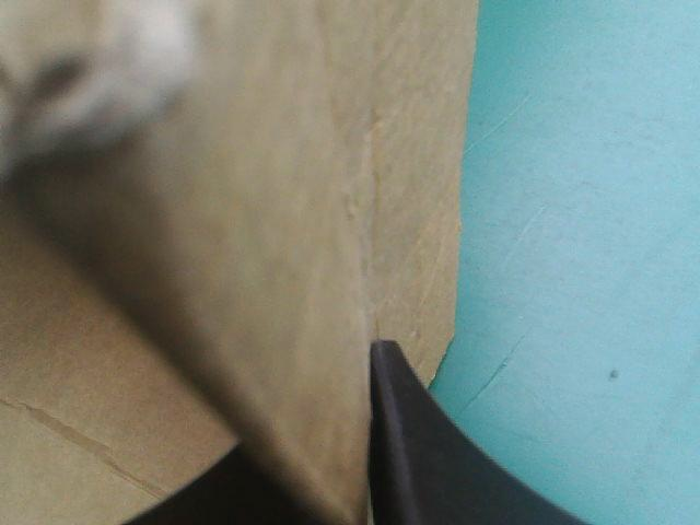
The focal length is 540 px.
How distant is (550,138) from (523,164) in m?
0.016

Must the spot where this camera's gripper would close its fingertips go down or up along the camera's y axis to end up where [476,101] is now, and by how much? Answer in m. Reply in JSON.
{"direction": "up", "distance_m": 0.093}

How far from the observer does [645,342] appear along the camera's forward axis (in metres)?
0.189

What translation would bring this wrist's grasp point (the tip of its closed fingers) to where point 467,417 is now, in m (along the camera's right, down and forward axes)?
(0.041, 0.033, 0.073)

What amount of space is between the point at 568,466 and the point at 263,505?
0.153 m

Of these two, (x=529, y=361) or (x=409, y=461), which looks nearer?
(x=409, y=461)

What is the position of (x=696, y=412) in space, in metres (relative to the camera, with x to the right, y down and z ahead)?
(0.114, 0.058, 0.179)

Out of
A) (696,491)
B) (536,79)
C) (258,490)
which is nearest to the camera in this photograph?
(258,490)

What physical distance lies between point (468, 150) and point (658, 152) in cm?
7.2

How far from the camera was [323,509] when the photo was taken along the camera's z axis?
64 mm

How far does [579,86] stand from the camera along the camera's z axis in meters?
0.231

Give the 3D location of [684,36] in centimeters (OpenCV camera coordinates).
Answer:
(14.0, -8.4, 22.7)

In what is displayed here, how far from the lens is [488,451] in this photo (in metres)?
0.190

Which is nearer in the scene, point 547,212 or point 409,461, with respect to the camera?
point 409,461

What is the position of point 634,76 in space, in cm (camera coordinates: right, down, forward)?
(11.9, -6.7, 22.6)

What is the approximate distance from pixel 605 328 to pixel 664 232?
0.043 metres

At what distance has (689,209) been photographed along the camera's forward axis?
0.661 feet

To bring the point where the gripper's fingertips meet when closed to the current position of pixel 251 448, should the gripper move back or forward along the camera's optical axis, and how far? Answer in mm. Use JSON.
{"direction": "back", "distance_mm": 46}

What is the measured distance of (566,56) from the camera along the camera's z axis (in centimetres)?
23.8

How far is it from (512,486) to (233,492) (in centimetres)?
3.4

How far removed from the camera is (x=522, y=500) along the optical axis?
2.55 inches

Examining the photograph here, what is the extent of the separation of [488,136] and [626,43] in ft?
0.232

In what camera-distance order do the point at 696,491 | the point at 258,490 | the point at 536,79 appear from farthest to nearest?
1. the point at 536,79
2. the point at 696,491
3. the point at 258,490

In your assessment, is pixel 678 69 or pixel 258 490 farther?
pixel 678 69

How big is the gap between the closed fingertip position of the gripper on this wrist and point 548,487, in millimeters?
101

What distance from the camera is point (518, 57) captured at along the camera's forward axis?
24.4 cm

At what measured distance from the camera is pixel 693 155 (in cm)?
20.8
